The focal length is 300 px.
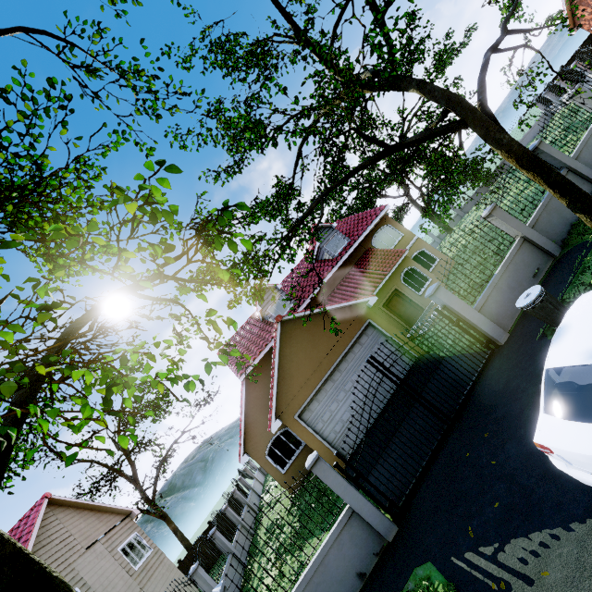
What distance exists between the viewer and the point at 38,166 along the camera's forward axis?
5344 millimetres

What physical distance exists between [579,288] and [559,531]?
221 inches

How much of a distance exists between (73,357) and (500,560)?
33.1 feet

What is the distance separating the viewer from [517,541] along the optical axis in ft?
14.5

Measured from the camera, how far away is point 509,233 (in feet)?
32.4

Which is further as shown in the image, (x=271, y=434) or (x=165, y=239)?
(x=271, y=434)

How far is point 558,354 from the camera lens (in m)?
4.31

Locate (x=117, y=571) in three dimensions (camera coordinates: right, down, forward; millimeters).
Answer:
(-8243, 12740, 13703)

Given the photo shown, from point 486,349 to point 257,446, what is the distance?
12.9 m

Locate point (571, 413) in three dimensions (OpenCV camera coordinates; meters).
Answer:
(3.62, 1.54, 3.90)

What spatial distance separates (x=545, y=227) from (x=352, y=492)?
1022 cm

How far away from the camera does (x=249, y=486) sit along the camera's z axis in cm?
2438

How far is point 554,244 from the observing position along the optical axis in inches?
374

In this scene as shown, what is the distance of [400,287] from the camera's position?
17688 mm

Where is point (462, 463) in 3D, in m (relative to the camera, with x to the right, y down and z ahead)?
(3.66, 3.70, 6.52)

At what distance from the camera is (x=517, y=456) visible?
5434 millimetres

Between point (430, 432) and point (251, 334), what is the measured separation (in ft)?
46.0

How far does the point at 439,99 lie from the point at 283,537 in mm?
16468

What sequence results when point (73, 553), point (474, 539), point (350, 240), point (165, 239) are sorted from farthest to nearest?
point (350, 240) → point (73, 553) → point (165, 239) → point (474, 539)

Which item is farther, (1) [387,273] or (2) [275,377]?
(1) [387,273]

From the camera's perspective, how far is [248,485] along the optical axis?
24.4 metres

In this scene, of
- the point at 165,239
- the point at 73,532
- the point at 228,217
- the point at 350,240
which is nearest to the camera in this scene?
the point at 228,217

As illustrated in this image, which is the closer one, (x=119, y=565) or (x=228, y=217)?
(x=228, y=217)
